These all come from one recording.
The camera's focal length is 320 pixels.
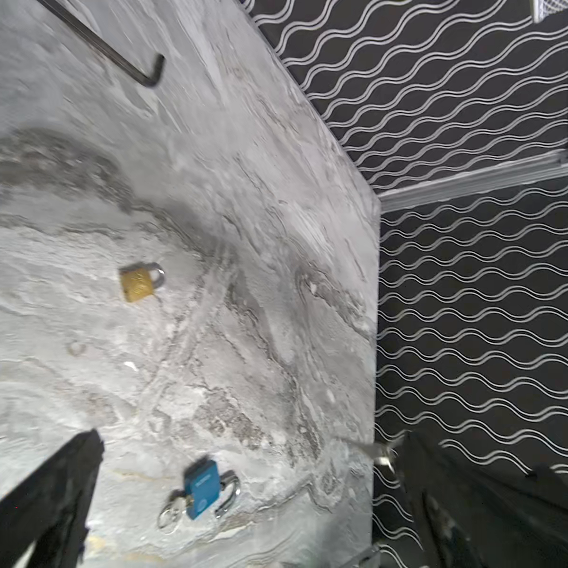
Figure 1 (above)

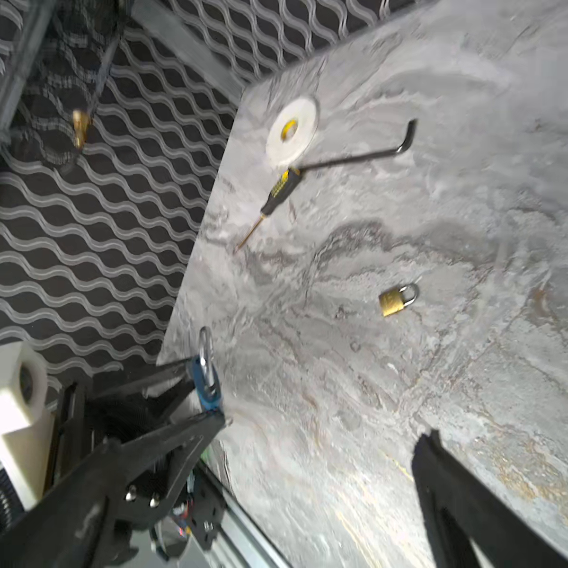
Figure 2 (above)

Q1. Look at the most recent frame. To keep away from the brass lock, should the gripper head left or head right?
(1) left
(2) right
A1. 1

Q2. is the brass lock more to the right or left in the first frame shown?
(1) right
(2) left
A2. 2

